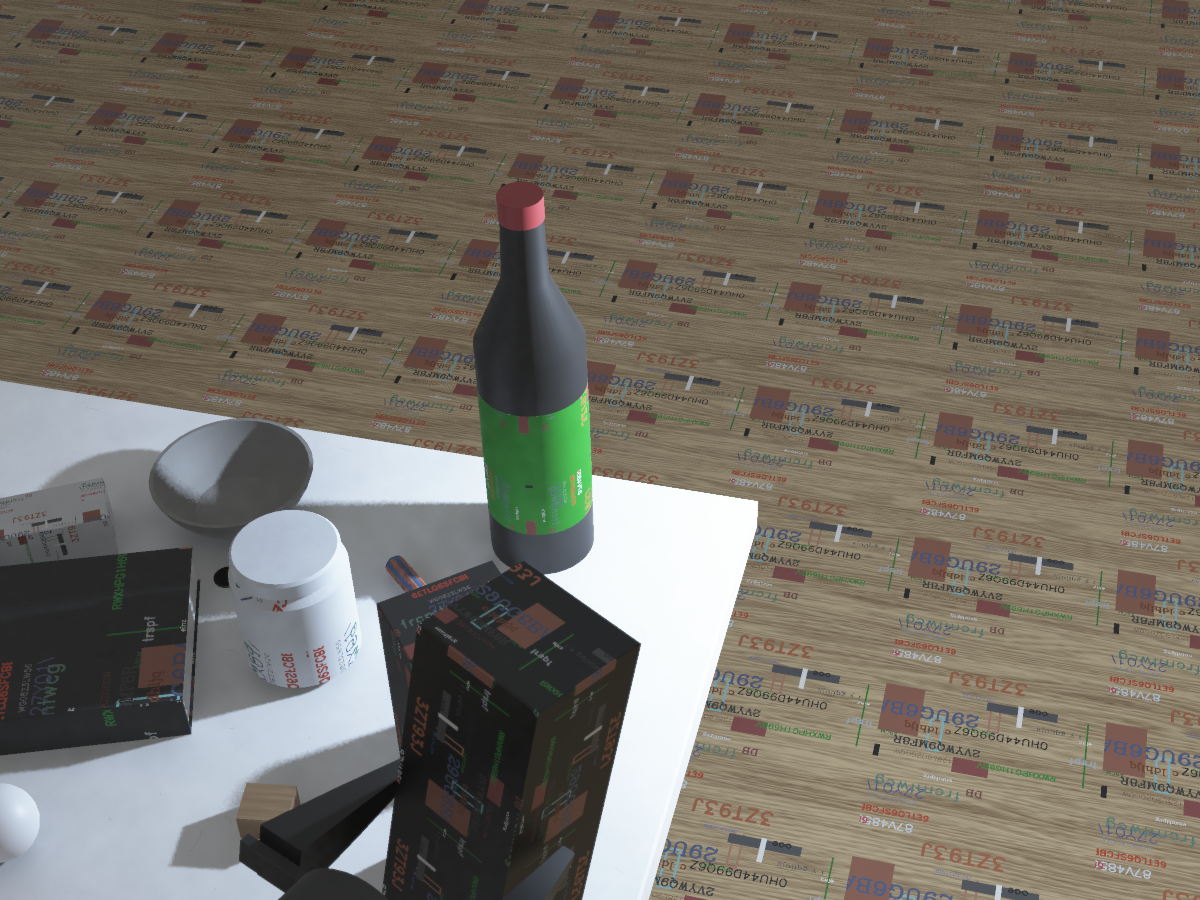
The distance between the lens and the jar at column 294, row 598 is 1.19 m.
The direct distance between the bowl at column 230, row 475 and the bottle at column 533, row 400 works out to 0.31 m.
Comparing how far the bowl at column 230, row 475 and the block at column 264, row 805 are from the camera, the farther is the bowl.
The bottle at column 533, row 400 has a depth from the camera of 1.21 m.
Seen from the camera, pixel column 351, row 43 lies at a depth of 3.29 m.
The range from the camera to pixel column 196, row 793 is 1.18 m.
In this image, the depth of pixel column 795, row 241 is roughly 2.79 m.
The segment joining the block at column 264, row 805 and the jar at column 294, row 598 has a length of 0.13 m.
